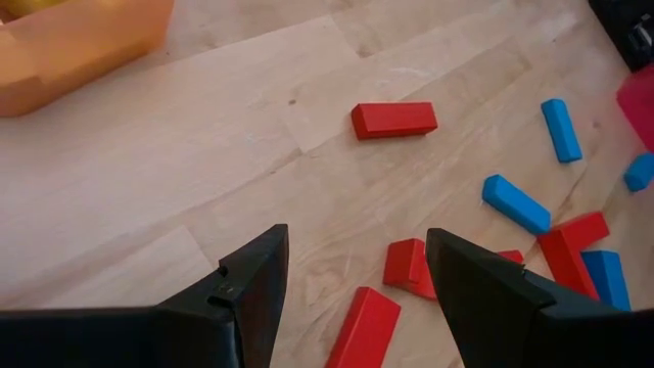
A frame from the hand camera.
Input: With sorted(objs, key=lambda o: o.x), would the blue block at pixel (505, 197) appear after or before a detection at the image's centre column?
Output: after
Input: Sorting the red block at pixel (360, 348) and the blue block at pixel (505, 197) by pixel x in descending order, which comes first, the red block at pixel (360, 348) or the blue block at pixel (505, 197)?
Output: the blue block
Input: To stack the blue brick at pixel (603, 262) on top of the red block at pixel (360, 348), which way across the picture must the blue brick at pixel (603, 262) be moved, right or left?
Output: left
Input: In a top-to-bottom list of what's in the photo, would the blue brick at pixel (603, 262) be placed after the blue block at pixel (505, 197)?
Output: yes
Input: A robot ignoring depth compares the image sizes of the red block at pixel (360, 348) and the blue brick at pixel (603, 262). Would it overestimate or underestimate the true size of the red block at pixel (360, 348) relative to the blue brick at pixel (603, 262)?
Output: overestimate
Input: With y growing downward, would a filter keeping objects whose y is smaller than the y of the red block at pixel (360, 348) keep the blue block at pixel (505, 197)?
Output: yes
